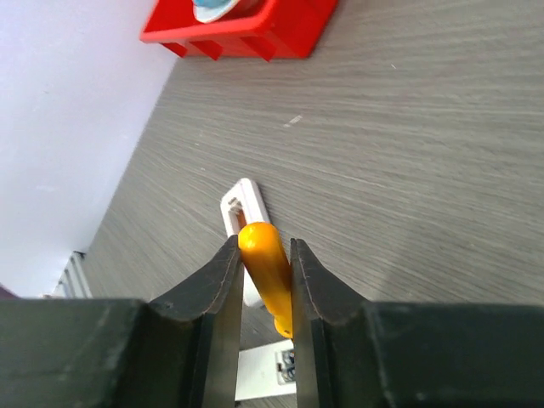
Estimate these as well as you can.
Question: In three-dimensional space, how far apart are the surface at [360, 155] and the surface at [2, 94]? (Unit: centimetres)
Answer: Roughly 64 centimeters.

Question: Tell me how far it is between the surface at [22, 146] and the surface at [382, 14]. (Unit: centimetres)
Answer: Roughly 65 centimeters.

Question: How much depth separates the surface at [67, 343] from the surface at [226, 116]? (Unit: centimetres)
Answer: Roughly 43 centimeters.

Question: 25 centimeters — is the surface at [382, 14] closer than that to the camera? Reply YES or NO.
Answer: NO.

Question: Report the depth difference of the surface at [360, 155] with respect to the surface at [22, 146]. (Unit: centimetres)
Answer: Roughly -33 centimeters.

